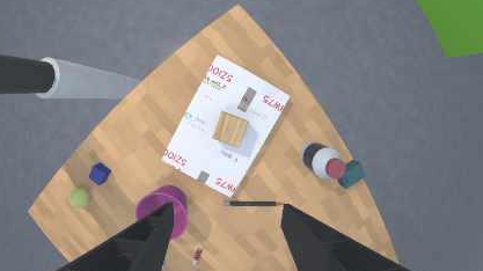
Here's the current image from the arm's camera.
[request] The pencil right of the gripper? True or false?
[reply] True
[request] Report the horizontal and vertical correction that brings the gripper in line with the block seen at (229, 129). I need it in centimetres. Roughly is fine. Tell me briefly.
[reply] Move 1 cm right and 3 cm up to align with the block seen at (229, 129).
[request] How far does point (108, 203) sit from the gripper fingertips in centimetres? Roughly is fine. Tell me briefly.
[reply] Approximately 39 cm.
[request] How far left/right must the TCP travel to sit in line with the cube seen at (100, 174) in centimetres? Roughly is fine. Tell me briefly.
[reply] For the cube seen at (100, 174): 23 cm left.
